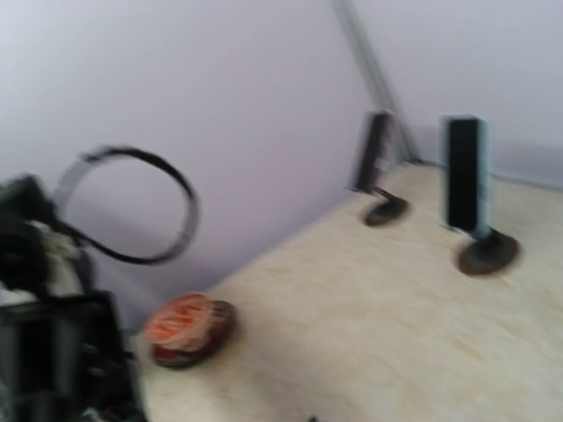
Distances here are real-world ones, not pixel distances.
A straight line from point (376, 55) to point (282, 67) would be 21.2 cm long.
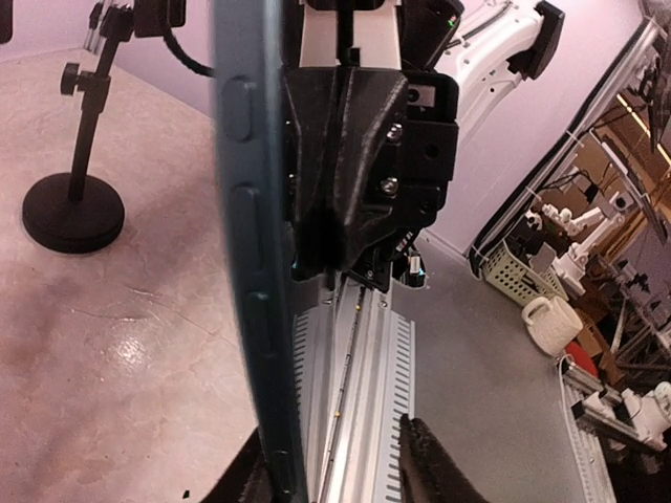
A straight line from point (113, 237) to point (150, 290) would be 7.1 cm long.
